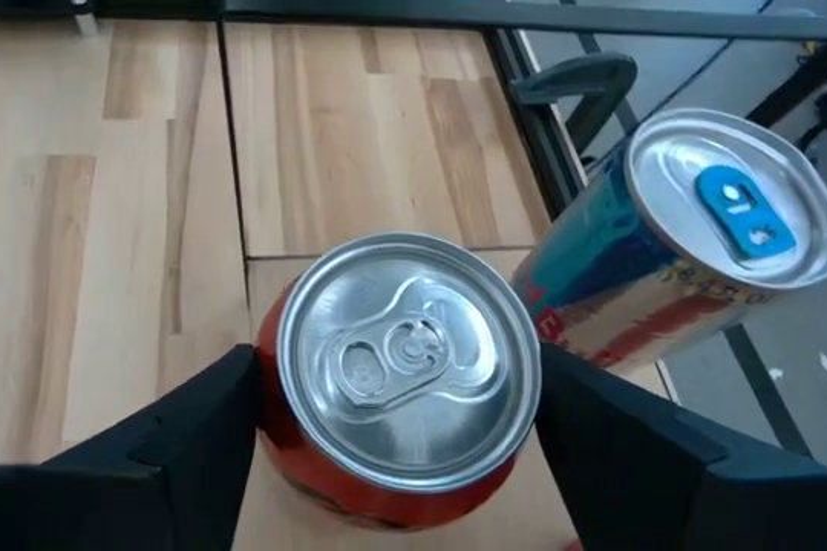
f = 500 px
[request] Do you know how far the fingertips are from the red can seen at (395, 375)?
Options: 2.8 cm | 1.5 cm
[reply] 1.5 cm
